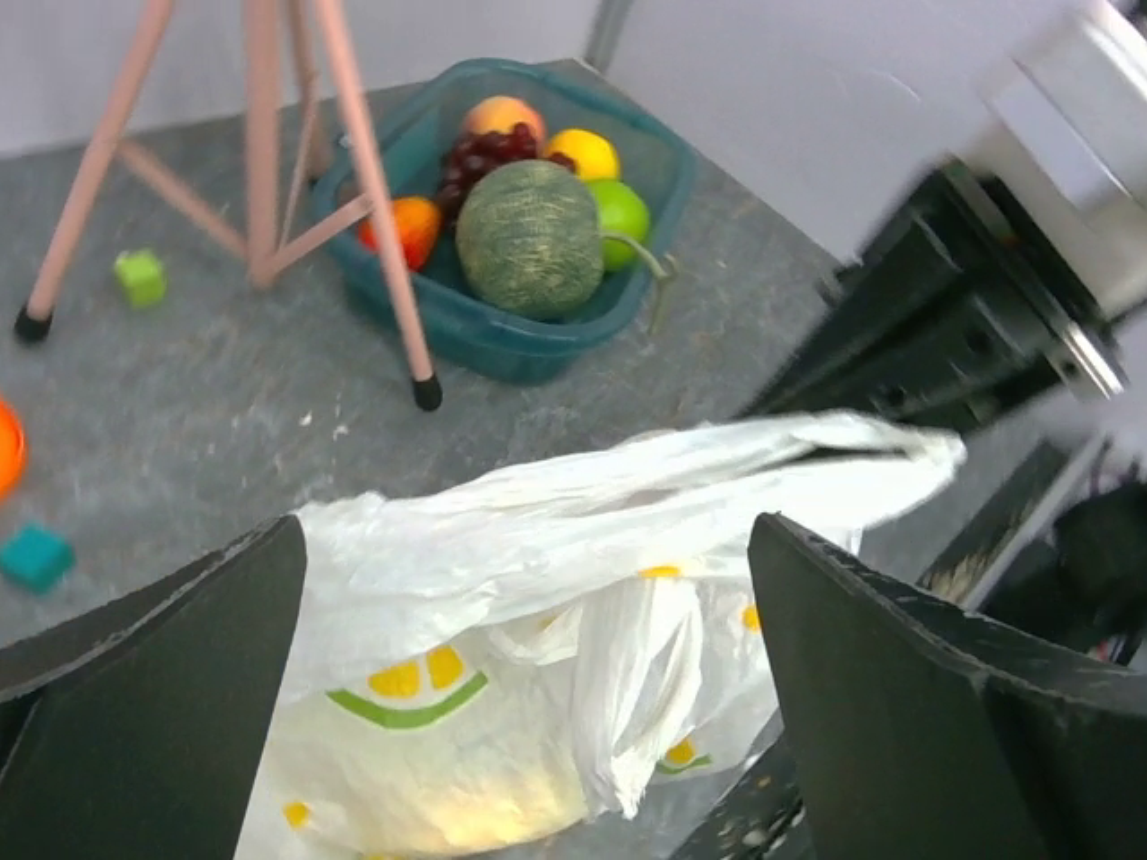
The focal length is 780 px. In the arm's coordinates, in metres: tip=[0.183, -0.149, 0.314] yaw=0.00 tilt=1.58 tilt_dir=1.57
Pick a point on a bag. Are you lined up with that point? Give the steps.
Bag: at (534, 592)
Going straight down, the gripper lands at: (411, 826)
Offset right in the image ≈ 0.017 m
Offset up in the image ≈ 0.024 m
Image right, in the arm's axes = (cos(yaw), sin(yaw)) = (cos(0.00), sin(0.00)) = (1.000, 0.000)
Image up, in the arm's axes = (-sin(yaw), cos(yaw)) = (0.000, 1.000)
Move = offset right × image right + offset up × image up = 0.017 × (1.000, 0.000) + 0.024 × (0.000, 1.000) = (0.017, 0.024) m
New position = tip + move = (0.183, -0.149) + (0.017, 0.024) = (0.200, -0.125) m
Length of the move = √(0.017² + 0.024²) = 0.029 m
Lined up (within 0.02 m)? 0.029 ≥ 0.02, so no
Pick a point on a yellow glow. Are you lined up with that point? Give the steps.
Yellow glow: at (481, 780)
Going straight down, the gripper lands at: (411, 826)
Offset right in the image ≈ 0.028 m
Offset up in the image ≈ 0.020 m
Image right, in the arm's axes = (cos(yaw), sin(yaw)) = (cos(0.00), sin(0.00)) = (1.000, 0.000)
Image up, in the arm's axes = (-sin(yaw), cos(yaw)) = (0.000, 1.000)
Move = offset right × image right + offset up × image up = 0.028 × (1.000, 0.000) + 0.020 × (0.000, 1.000) = (0.028, 0.020) m
New position = tip + move = (0.183, -0.149) + (0.028, 0.020) = (0.211, -0.129) m
Length of the move = √(0.028² + 0.020²) = 0.034 m
Lined up (within 0.02 m)? 0.034 ≥ 0.02, so no
